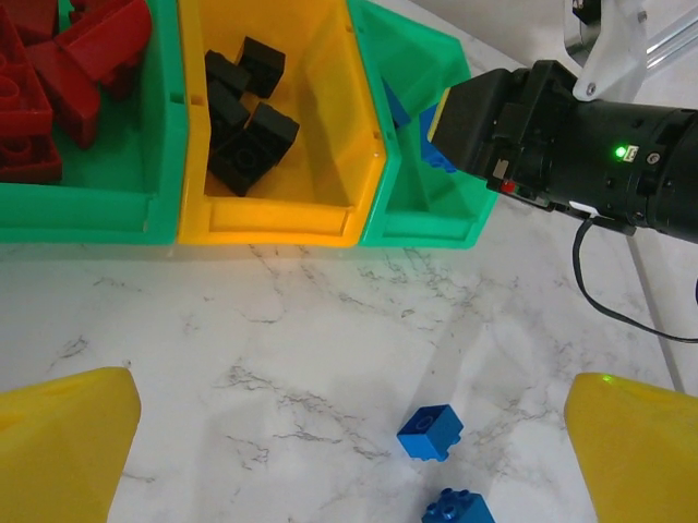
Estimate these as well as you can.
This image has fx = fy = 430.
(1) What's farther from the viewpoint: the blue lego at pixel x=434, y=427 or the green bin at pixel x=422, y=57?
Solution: The green bin
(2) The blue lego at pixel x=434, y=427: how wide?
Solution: 4.3 cm
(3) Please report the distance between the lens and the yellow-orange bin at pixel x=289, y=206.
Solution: 25.9 cm
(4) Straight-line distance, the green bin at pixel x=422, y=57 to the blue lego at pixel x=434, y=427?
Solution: 30.6 cm
